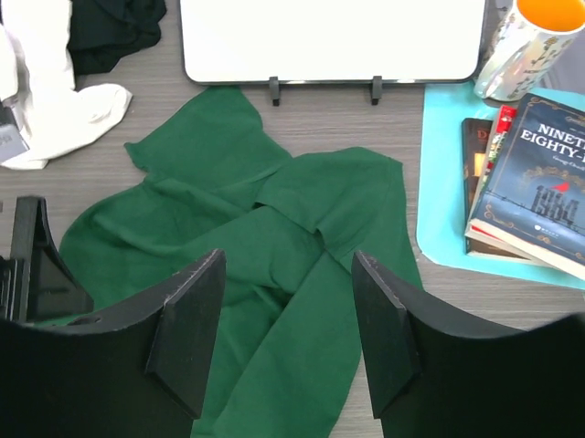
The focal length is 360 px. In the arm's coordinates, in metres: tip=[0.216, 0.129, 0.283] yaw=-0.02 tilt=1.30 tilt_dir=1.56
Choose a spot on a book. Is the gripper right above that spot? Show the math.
Book: pixel (533, 195)
Spot straight below the gripper: (301, 331)
Offset right in the picture ≈ 0.266 m
Offset up in the picture ≈ 0.146 m
Picture right, in the arm's axes = (cos(yaw), sin(yaw)) = (cos(-0.02), sin(-0.02)) = (1.000, -0.020)
Picture up, in the arm's axes = (-sin(yaw), cos(yaw)) = (0.020, 1.000)
Move = offset right × picture right + offset up × picture up = 0.266 × (1.000, -0.020) + 0.146 × (0.020, 1.000) = (0.269, 0.141) m
Goal = tip + move = (0.216, 0.129) + (0.269, 0.141) = (0.485, 0.270) m
Distance to move = √(0.269² + 0.141²) = 0.304 m
Lined up (within 0.02 m)? 0.304 ≥ 0.02, so no
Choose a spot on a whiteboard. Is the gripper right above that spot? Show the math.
Whiteboard: pixel (239, 41)
Spot straight below the gripper: (301, 331)
Offset right in the picture ≈ -0.084 m
Offset up in the picture ≈ 0.382 m
Picture right, in the arm's axes = (cos(yaw), sin(yaw)) = (cos(-0.02), sin(-0.02)) = (1.000, -0.020)
Picture up, in the arm's axes = (-sin(yaw), cos(yaw)) = (0.020, 1.000)
Move = offset right × picture right + offset up × picture up = -0.084 × (1.000, -0.020) + 0.382 × (0.020, 1.000) = (-0.076, 0.384) m
Goal = tip + move = (0.216, 0.129) + (-0.076, 0.384) = (0.140, 0.513) m
Distance to move = √((-0.076)² + 0.384²) = 0.391 m
Lined up (within 0.02 m)? 0.391 ≥ 0.02, so no
